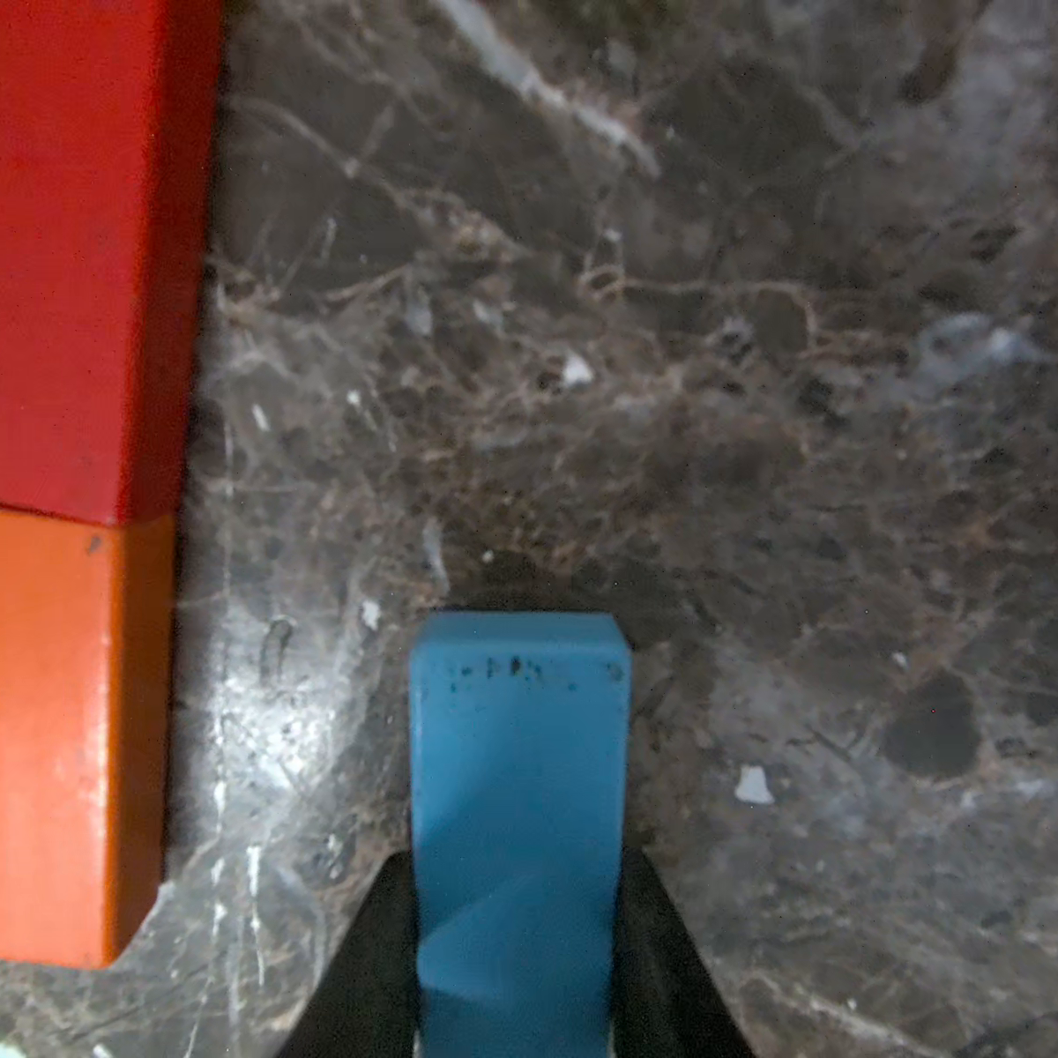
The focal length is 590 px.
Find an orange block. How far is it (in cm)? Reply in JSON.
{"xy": [29, 604], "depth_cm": 7.4}
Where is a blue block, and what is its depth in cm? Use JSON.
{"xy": [517, 681], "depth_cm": 7.7}
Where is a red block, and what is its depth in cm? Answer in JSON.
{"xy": [47, 104], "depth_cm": 6.4}
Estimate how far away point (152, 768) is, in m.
0.087
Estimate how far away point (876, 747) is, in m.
0.096
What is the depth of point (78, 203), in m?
0.066
